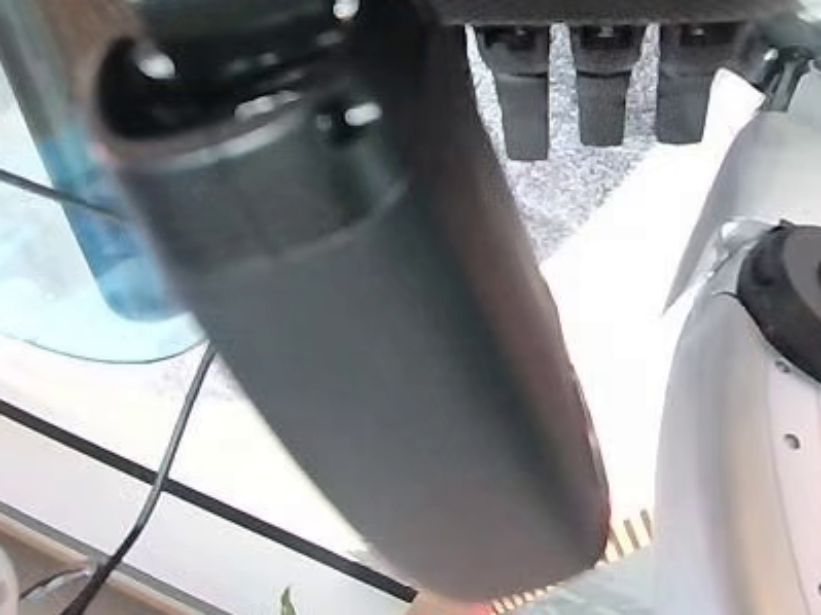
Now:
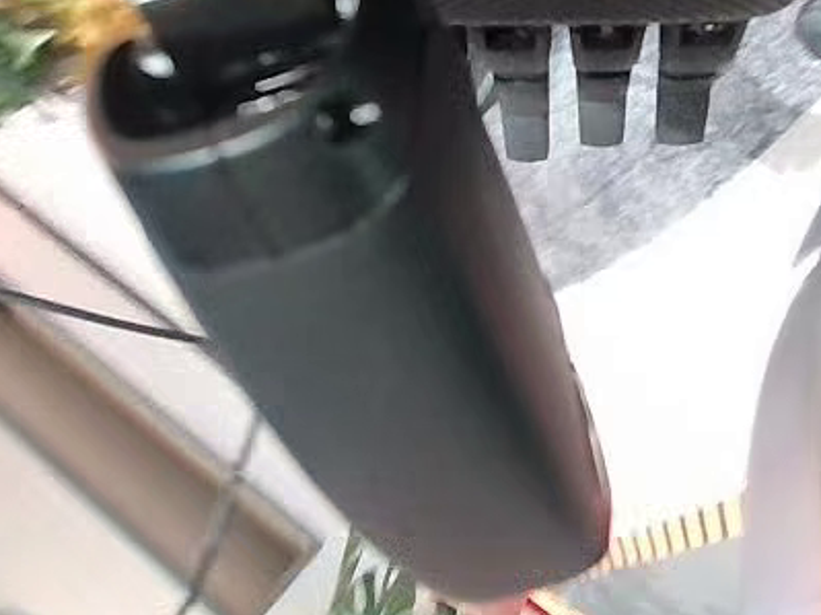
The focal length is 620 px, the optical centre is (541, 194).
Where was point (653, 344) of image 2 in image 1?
[582, 348]
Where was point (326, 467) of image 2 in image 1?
on the gripper
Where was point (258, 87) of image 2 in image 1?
on the gripper
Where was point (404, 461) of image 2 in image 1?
on the gripper
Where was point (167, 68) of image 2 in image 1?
on the gripper
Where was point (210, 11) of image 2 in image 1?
on the gripper
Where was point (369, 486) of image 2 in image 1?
on the gripper
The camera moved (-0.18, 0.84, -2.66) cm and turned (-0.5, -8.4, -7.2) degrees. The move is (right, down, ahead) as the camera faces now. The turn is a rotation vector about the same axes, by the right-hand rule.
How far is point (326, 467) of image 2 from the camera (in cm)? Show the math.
In image 1: it moves with the camera, so can't triangulate
Depth ≈ 7.1 cm
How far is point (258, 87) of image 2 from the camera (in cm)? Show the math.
In image 1: it moves with the camera, so can't triangulate
Depth ≈ 5.7 cm
